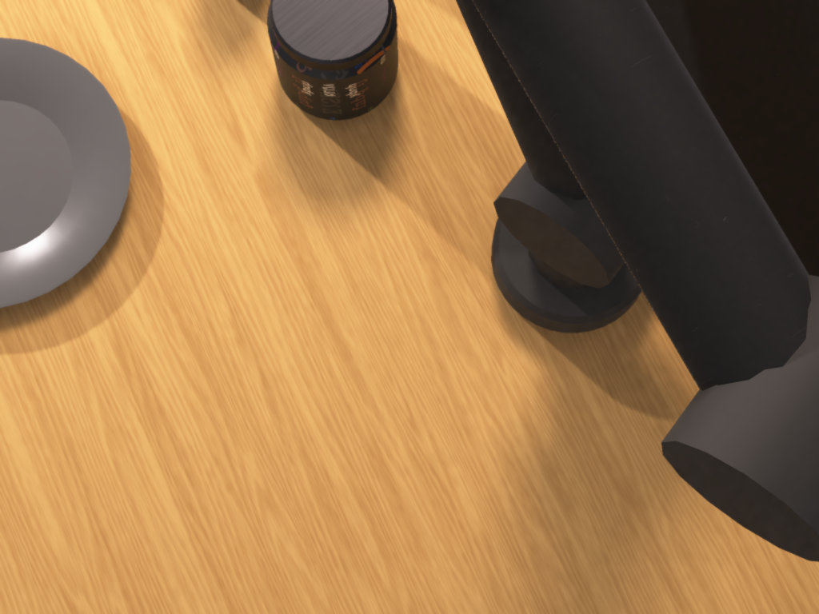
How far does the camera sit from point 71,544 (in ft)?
3.331

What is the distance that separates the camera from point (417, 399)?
40.91 inches

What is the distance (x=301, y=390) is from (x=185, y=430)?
0.277 ft

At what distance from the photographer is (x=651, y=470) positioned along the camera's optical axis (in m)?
1.026

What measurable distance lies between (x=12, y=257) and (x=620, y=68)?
1.872ft

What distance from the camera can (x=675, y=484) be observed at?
1.023m

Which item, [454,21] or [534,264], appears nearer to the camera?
[534,264]

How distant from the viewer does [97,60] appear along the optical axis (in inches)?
43.47

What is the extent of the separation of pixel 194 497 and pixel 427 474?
16.0 centimetres

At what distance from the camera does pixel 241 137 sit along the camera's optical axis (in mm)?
1088

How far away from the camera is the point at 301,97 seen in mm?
1061

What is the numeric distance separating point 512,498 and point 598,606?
92 mm

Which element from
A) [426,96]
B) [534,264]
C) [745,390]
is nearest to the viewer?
[745,390]

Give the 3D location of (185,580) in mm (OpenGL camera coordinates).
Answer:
(-151, -184, -1009)

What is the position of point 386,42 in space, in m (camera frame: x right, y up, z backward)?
(-0.015, 0.179, -1.017)

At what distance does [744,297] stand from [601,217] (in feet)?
0.238

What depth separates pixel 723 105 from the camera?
1662 millimetres

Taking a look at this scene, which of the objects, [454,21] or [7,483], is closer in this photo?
[7,483]

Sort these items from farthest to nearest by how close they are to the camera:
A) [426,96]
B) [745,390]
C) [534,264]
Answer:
1. [426,96]
2. [534,264]
3. [745,390]

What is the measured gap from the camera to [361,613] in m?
1.003

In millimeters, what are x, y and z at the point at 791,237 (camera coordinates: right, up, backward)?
(419, 76, -1644)

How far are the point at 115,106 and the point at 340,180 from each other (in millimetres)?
170
